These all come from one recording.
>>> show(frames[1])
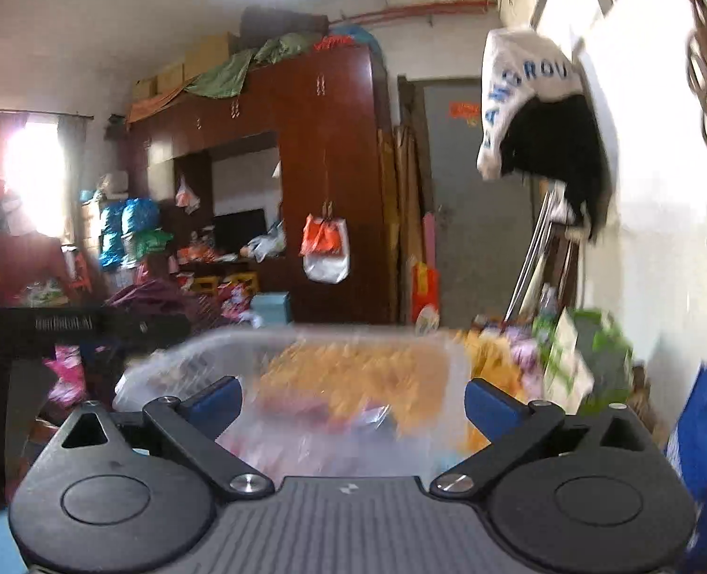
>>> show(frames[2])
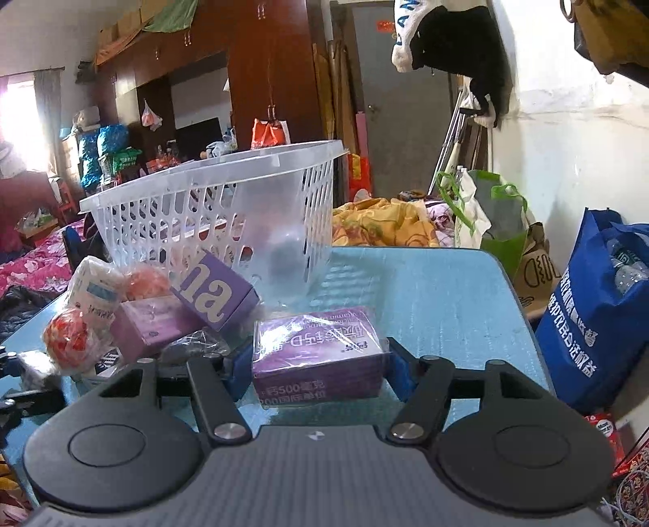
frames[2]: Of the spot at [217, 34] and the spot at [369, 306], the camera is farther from the spot at [217, 34].
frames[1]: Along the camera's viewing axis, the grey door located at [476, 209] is 8.1 feet out.
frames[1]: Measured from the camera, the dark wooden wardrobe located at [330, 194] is 8.1 feet away.
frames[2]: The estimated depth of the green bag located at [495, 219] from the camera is 2.0 feet.
